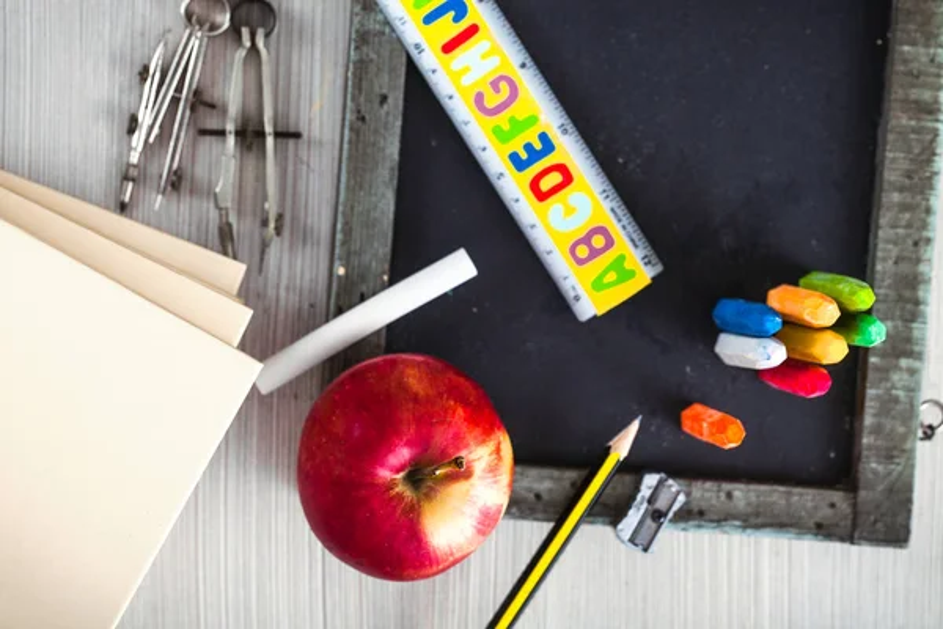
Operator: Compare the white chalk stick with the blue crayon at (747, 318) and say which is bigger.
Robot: The white chalk stick.
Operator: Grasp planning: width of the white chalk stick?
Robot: Approx. 10 millimeters.
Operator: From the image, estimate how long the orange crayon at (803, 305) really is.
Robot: Approx. 23 millimeters.
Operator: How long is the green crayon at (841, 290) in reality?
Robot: Approx. 23 millimeters.
